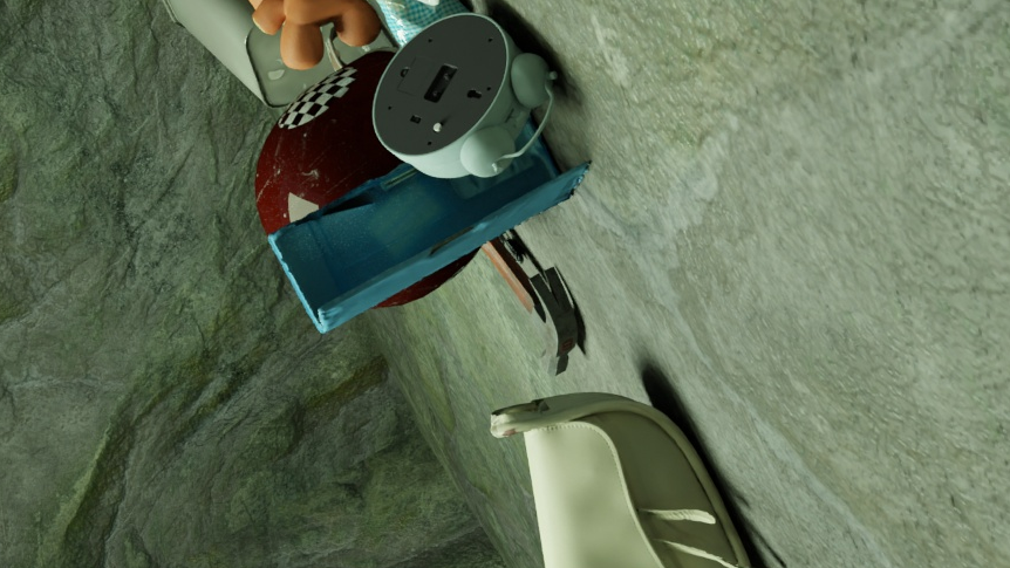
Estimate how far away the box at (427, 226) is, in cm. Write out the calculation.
Opposite edges: (306, 313), (584, 163)
Actual span ≈ 23.9 cm
Apparent span = √((584 - 306)² + (313 - 163)²) = 316 px
Focal length ≈ 1080 px
Distance from the camera = focal length × actual span / apparent span = 1080 × 23.9 / 316 = 81.7 cm
